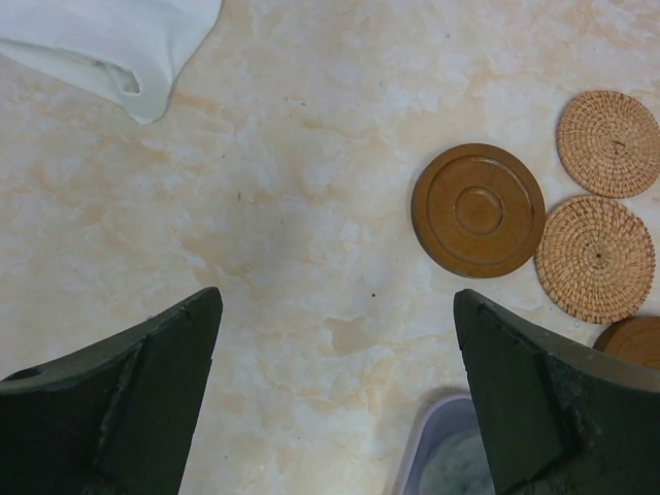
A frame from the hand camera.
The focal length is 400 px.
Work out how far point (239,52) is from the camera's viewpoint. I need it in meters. Roughly 0.326 m.
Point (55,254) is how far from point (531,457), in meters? Straight line: 0.321 m.
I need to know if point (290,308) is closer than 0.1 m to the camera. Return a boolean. False
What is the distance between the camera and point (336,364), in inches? 11.9 in, roughly.
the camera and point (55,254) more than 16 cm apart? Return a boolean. True
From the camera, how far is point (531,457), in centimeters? Point (531,457) sits about 9.0 cm away.
